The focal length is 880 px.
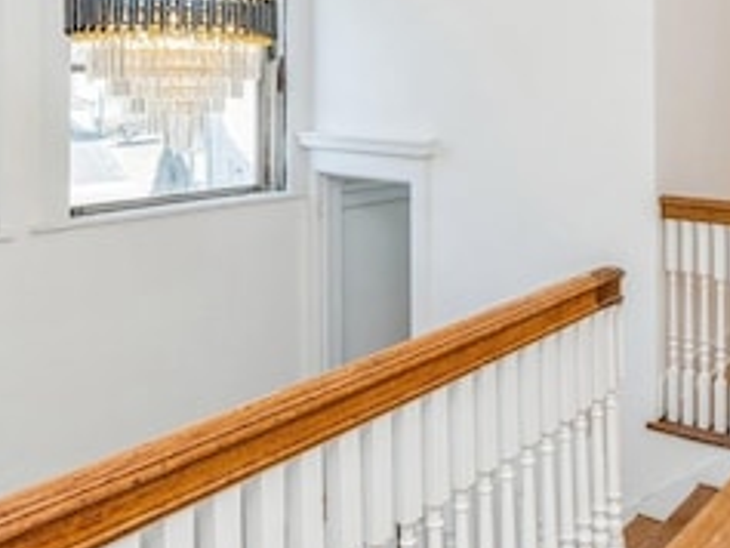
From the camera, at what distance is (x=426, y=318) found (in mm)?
4210

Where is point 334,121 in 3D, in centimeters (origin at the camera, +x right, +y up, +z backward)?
(-13, 80, -456)

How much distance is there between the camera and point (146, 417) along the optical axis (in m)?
4.16

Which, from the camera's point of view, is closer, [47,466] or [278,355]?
[47,466]

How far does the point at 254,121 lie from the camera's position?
15.2 ft

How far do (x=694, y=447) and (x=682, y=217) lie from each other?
86 centimetres

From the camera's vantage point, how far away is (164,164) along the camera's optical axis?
428 centimetres

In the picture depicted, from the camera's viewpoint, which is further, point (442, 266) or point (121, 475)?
point (442, 266)

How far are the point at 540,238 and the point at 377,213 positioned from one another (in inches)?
58.2

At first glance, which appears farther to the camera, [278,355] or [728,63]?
[278,355]

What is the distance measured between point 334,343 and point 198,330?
0.76 meters

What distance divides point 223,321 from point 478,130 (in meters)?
1.53

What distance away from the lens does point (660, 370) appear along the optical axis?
3.38 meters

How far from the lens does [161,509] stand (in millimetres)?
1231

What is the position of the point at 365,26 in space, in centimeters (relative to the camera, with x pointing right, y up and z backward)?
(2, 123, -428)

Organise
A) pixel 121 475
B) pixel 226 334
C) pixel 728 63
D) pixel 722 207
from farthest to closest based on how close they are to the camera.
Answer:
pixel 226 334 → pixel 728 63 → pixel 722 207 → pixel 121 475

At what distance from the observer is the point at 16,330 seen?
3742 millimetres

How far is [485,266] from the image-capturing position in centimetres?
393

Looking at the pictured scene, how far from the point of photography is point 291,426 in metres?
1.38

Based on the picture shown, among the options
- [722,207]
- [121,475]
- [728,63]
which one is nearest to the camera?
[121,475]

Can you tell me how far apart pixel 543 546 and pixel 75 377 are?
97.1 inches

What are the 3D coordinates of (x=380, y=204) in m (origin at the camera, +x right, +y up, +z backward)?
(0.11, 0.41, -5.00)

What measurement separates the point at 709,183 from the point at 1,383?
292 cm
